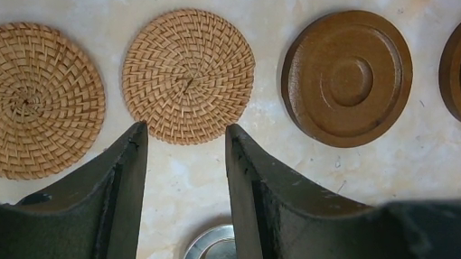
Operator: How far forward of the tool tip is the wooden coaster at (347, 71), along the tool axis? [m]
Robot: 0.110 metres more.
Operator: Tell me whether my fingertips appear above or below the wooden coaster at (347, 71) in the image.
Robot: The fingertips appear below the wooden coaster at (347, 71) in the image.
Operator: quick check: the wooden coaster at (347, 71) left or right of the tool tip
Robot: The wooden coaster at (347, 71)? right.
